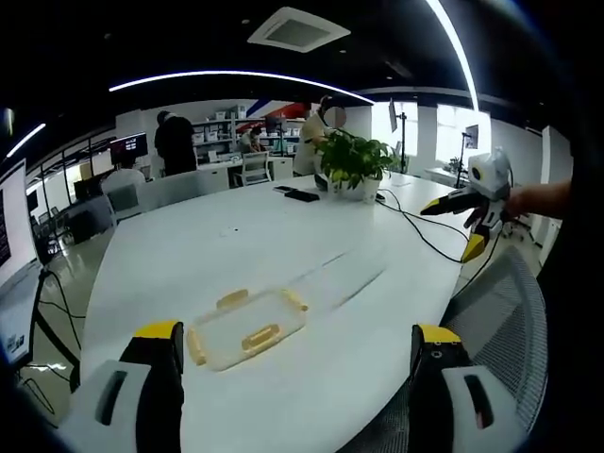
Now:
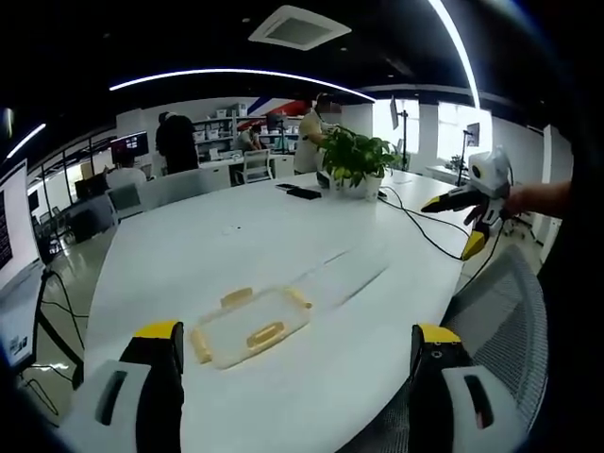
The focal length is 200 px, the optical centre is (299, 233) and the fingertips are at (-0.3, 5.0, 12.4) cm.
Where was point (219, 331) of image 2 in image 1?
[216, 333]
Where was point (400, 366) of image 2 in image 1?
[399, 367]
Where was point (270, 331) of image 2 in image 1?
[265, 334]
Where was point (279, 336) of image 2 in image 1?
[275, 339]
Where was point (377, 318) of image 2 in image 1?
[373, 322]
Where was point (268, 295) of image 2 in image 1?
[266, 297]
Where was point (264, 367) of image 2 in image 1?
[261, 369]
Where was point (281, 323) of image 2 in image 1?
[277, 325]
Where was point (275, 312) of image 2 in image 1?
[271, 314]
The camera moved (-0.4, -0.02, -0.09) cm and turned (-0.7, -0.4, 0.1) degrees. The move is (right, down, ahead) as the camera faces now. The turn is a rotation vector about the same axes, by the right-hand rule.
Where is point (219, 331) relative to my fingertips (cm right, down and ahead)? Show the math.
In image 1: (216, 333)
Lens distortion: too large to triangulate
Depth by eye: about 26.9 cm
Right of the camera: about -12.4 cm
Down from the camera: about 15.4 cm
Offset = (right, down, depth) - fingertips = (-12.4, 15.4, 26.9) - (-0.3, 5.0, 12.4) = (-12.1, 10.4, 14.5) cm
Between the fingers? no
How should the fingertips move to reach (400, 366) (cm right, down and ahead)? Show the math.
In image 1: (399, 367)
Lens distortion: too large to triangulate
Depth by eye: about 20.4 cm
Right of the camera: about 14.0 cm
Down from the camera: about 18.4 cm
Offset = (right, down, depth) - fingertips = (14.0, 18.4, 20.4) - (-0.3, 5.0, 12.4) = (14.3, 13.4, 8.0) cm
Between the fingers? no
